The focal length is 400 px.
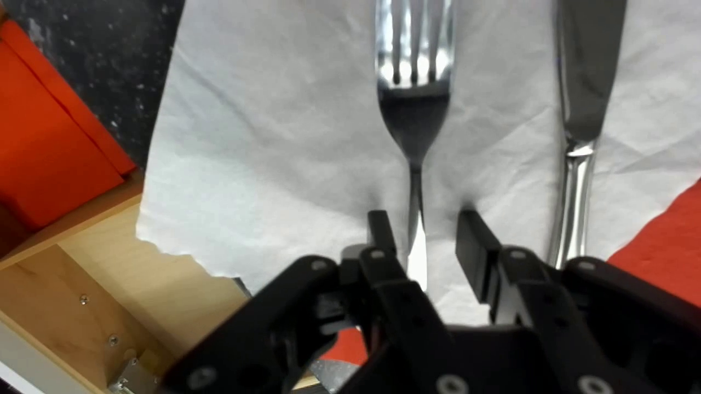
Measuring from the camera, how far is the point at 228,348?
0.09 m

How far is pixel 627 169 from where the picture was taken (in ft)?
0.51

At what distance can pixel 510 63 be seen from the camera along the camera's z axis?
0.14 meters

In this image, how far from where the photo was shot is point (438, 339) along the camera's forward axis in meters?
0.08

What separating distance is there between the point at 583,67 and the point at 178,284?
0.41 metres

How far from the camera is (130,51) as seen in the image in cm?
14.7

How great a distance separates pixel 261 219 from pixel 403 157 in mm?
69

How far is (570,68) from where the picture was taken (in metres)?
0.14

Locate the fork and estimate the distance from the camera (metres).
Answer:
[415, 117], 0.148 metres

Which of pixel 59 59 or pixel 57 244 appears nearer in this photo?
pixel 59 59

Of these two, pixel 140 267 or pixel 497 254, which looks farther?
pixel 140 267

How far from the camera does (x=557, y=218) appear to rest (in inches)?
6.61

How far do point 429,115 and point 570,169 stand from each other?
6.0 cm

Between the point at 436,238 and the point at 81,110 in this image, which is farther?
the point at 81,110

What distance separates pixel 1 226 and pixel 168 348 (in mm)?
212

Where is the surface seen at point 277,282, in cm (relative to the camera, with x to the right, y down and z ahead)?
(-2.1, 2.3, 11.1)

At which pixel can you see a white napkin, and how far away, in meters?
[263,164], 0.165 meters

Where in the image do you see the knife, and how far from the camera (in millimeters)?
(575, 203), 162 millimeters

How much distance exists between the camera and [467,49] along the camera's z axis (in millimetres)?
137

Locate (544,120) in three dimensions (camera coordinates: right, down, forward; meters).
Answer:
(0.070, -0.029, 0.148)
